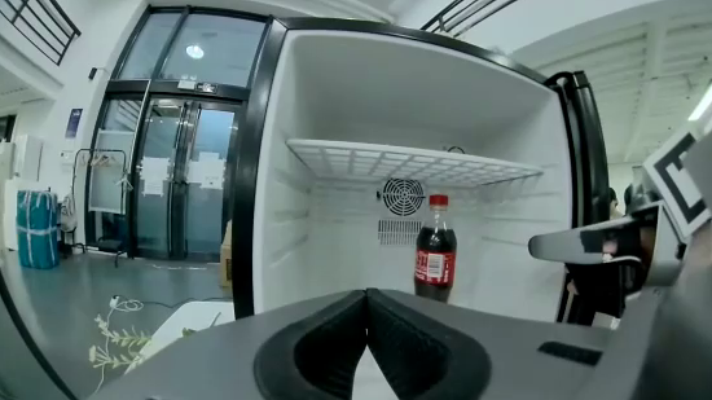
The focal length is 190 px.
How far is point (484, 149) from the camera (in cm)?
37.0
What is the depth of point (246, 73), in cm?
245.3
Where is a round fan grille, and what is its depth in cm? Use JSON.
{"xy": [403, 197], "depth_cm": 37.1}
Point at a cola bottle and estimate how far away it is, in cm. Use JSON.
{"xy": [435, 241], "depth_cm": 27.0}
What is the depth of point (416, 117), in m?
0.320
